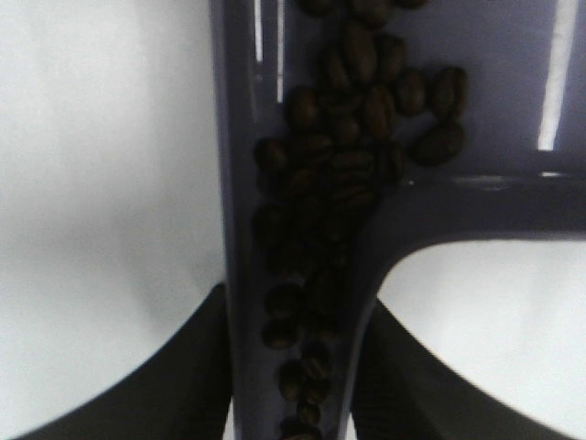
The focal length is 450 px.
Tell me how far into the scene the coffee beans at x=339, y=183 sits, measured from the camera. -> approx. 4.5 in
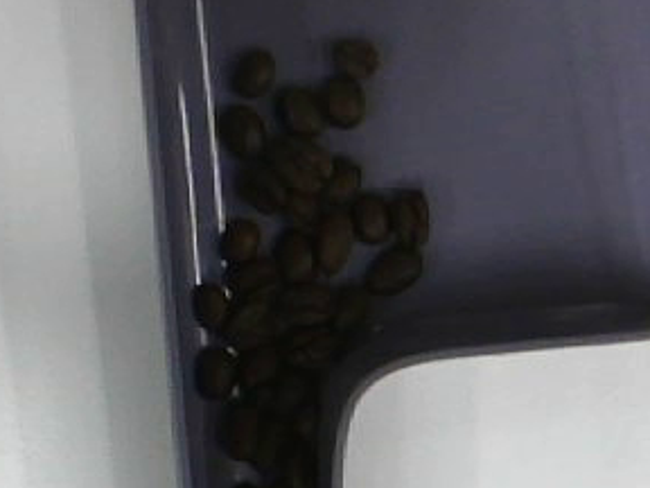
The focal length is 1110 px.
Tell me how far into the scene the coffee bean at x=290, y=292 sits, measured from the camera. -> approx. 9.5 in
